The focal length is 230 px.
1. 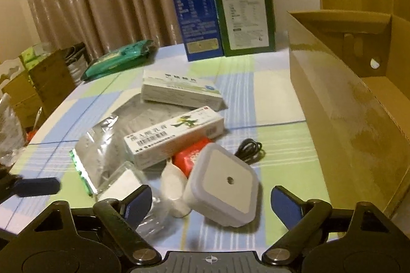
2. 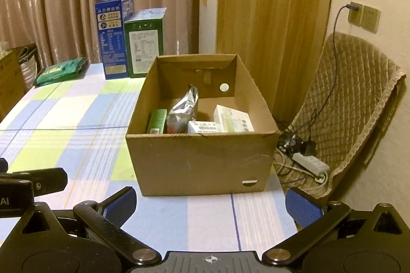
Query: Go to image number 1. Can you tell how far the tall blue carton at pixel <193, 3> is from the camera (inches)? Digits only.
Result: 17.4
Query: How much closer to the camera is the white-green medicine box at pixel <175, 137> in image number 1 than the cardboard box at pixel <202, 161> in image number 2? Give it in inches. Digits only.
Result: 2.3
